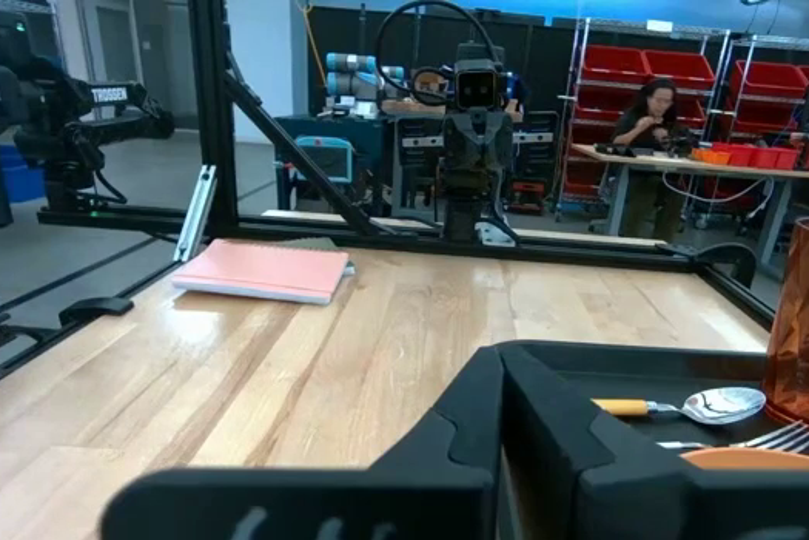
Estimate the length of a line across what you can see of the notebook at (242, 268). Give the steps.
True size ~ 18.6 cm
Endpoints: (185, 263), (342, 279)
Size in pixels = sqrt((342 - 185)**2 + (279 - 263)**2) = 158 px
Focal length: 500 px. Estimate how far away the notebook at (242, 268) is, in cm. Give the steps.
Distance from the camera = focal length * true size / size in pixels = 500 * 18.6 / 158 = 58.9 cm
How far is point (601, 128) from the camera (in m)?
3.672
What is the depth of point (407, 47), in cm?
353.4
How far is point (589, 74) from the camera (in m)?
3.639
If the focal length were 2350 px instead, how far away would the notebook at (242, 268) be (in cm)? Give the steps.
Distance from the camera = focal length * true size / size in pixels = 2350 * 18.6 / 158 = 276.6 cm
